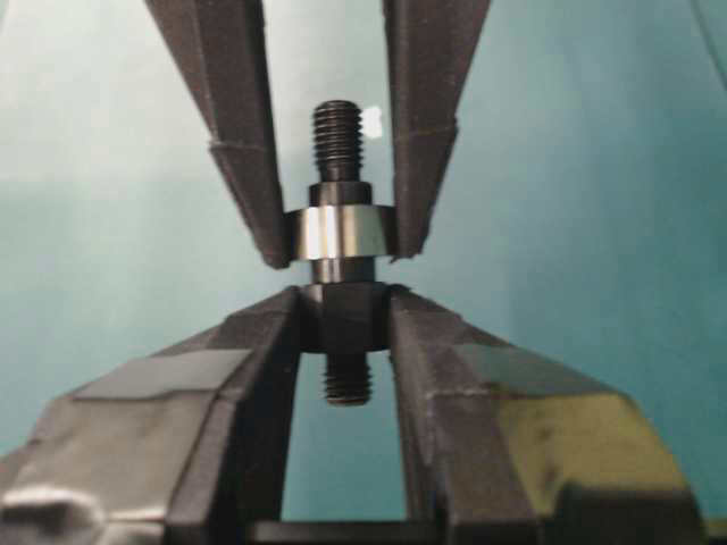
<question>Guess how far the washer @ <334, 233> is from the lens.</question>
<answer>Maybe 0.150 meters.</answer>
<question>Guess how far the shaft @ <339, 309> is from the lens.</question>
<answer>Maybe 0.149 meters.</answer>
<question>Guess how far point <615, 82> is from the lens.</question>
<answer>Maybe 0.316 meters.</answer>
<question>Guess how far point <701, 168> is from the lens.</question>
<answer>Maybe 0.292 meters.</answer>
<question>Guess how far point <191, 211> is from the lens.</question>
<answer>Maybe 0.305 meters.</answer>
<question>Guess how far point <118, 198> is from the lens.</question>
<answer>Maybe 0.312 meters.</answer>
